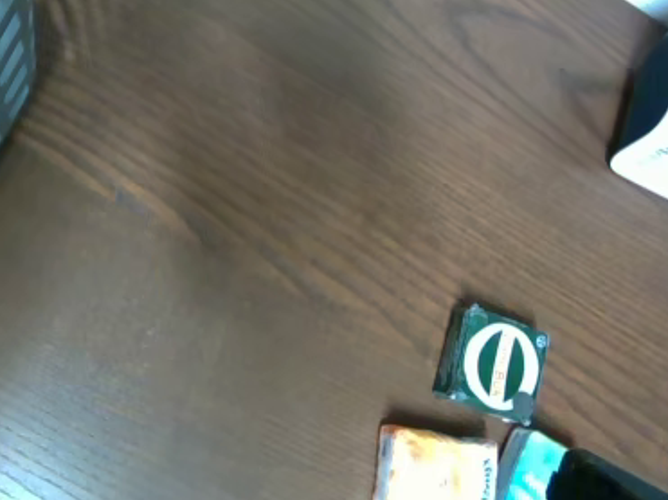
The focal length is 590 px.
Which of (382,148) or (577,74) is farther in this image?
(577,74)

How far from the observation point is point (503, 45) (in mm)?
474

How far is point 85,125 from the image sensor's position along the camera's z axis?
0.353 m

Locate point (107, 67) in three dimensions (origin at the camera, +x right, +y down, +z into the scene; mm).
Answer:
(-145, -117, 365)

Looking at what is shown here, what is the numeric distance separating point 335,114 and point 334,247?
0.310ft

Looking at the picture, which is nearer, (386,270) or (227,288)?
(227,288)

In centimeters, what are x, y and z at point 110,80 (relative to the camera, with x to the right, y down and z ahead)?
(-14.3, -10.9, 36.4)

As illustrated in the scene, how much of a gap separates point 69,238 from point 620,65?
0.449 metres

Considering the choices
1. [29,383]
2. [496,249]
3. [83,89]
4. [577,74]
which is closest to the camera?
[29,383]

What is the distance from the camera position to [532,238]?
1.476ft

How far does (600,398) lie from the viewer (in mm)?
445

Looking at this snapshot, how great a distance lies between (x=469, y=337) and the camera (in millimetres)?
391

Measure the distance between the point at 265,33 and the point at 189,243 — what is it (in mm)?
158

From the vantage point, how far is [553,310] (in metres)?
0.445

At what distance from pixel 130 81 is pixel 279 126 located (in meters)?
0.101

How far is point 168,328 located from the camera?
348 millimetres

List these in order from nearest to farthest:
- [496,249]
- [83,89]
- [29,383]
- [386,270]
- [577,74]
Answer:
[29,383] < [83,89] < [386,270] < [496,249] < [577,74]

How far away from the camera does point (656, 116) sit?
0.447m

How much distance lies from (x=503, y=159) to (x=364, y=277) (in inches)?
5.75

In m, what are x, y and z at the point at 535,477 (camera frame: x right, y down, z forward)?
(0.127, 0.146, 0.382)

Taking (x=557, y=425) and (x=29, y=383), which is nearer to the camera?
(x=29, y=383)

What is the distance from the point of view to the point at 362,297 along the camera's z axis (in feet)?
1.296

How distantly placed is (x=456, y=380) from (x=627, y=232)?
0.659 ft
